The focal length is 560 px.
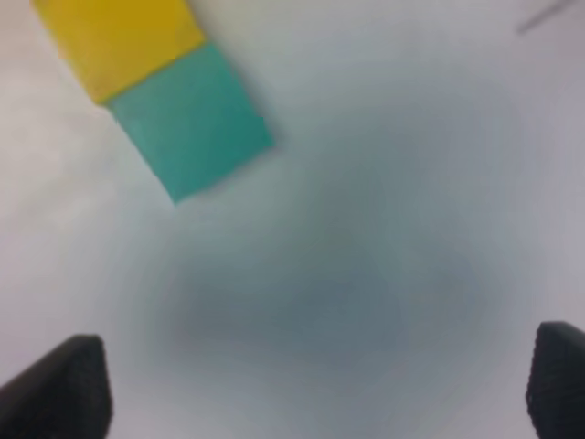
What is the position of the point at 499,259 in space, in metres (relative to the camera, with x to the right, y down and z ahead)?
(0.092, 0.017, 0.252)

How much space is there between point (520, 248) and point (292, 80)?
0.128 metres

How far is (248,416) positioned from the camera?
23.2 cm

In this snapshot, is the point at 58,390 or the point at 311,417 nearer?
the point at 58,390

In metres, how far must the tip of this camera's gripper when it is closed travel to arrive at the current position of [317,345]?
0.118

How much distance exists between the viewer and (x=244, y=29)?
0.692 feet

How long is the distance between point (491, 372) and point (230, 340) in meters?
0.123

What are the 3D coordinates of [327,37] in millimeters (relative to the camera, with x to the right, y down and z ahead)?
(13, -71, 217)

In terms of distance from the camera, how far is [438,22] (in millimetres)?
225

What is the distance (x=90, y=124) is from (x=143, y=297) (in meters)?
0.067

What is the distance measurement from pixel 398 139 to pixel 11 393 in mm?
176

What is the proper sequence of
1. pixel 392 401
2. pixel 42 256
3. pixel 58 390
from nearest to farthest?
pixel 58 390 < pixel 42 256 < pixel 392 401

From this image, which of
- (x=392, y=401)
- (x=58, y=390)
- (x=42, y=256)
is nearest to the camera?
(x=58, y=390)

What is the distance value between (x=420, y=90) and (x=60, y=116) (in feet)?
0.456

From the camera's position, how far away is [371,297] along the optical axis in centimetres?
23.9

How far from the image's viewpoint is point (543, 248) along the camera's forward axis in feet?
0.840

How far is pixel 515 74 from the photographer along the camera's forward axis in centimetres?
23.7

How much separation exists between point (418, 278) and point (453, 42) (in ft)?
0.326

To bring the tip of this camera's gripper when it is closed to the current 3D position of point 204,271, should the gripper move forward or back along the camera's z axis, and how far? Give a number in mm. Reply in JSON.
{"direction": "forward", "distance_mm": 99}

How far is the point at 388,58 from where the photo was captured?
22.3cm

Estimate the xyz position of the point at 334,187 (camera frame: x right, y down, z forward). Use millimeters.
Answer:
(16, -13, 227)

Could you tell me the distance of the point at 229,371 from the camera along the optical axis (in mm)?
228

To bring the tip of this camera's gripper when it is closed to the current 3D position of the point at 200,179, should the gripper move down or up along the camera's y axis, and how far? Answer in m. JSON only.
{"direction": "up", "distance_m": 0.045}

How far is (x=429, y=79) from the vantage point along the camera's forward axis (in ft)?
0.749

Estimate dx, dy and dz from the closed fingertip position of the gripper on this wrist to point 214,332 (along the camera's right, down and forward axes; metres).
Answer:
(-0.035, 0.015, 0.104)

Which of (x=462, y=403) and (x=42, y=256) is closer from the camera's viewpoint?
(x=42, y=256)

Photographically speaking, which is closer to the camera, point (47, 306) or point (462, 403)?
point (47, 306)
